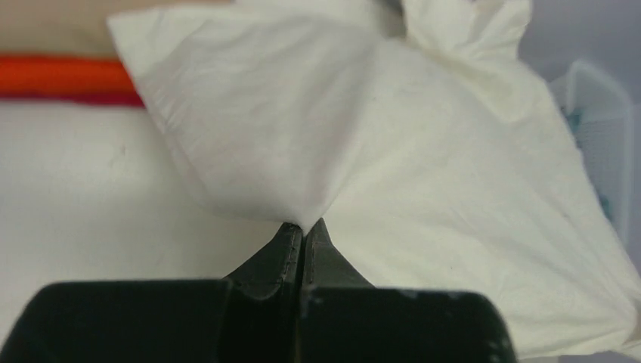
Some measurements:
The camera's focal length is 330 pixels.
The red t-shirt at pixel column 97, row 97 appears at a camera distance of 317 millimetres.
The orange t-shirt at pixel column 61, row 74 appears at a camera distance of 284 millimetres.
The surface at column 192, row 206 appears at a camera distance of 375 millimetres.
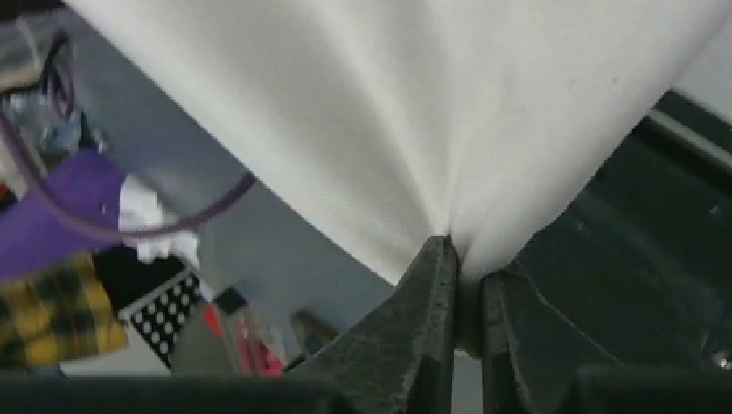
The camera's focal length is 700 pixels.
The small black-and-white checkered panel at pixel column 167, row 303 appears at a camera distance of 1387 millimetres.
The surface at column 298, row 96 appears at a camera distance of 152 millimetres.
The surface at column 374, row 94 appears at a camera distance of 143 millimetres.
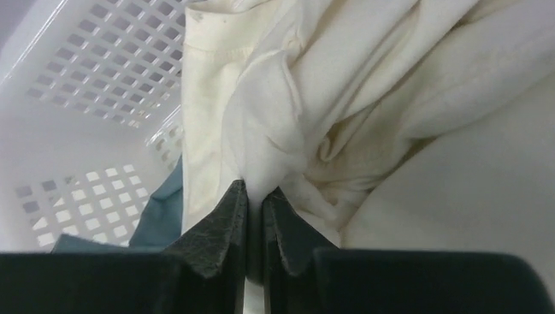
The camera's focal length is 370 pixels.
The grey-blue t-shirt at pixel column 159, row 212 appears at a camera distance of 243 millimetres.
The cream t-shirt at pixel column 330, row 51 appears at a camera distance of 135 millimetres.
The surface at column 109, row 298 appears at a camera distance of 31 millimetres.
